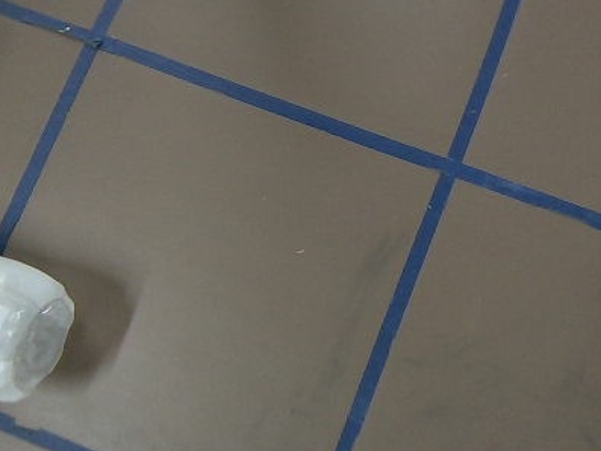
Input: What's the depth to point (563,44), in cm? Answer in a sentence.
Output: In this image, the depth of point (563,44) is roughly 42.6 centimetres.
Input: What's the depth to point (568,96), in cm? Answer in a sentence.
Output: In this image, the depth of point (568,96) is roughly 42.2 centimetres.
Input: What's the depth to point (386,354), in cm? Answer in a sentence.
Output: In this image, the depth of point (386,354) is roughly 41.5 centimetres.
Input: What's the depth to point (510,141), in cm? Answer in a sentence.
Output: In this image, the depth of point (510,141) is roughly 42.3 centimetres.
